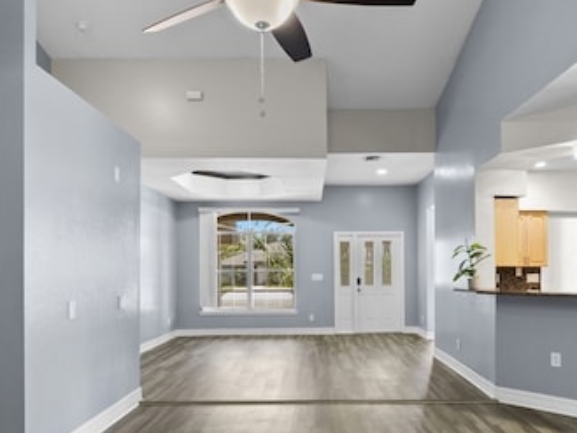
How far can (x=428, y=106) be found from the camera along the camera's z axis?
753cm

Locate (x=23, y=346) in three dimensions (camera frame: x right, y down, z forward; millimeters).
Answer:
(-1529, 759, 3007)

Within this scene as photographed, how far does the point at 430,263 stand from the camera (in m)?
9.35

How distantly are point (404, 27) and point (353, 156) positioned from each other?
220cm

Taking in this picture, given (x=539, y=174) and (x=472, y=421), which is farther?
(x=539, y=174)

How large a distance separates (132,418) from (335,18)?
4531 millimetres

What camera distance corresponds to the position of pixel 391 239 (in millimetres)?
9974

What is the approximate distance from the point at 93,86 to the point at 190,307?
16.1ft

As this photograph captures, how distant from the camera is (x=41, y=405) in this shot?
3.15 meters

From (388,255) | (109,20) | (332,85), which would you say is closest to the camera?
(109,20)

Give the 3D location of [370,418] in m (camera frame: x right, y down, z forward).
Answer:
(0.69, 1.69, 4.16)

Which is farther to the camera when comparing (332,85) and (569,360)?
(332,85)

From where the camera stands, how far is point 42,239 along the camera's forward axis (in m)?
3.28

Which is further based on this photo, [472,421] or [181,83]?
[181,83]

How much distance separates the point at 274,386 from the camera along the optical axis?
539cm

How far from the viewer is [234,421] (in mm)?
4153

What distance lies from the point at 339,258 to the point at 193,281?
9.46 ft

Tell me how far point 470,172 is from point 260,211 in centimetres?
522

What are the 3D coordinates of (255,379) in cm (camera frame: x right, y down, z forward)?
(-38, 187, 577)

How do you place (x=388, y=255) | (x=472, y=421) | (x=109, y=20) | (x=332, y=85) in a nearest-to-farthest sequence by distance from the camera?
1. (x=472, y=421)
2. (x=109, y=20)
3. (x=332, y=85)
4. (x=388, y=255)

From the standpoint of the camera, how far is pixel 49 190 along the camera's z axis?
339cm

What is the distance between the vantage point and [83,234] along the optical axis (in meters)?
3.84

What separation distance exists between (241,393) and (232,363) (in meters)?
1.75
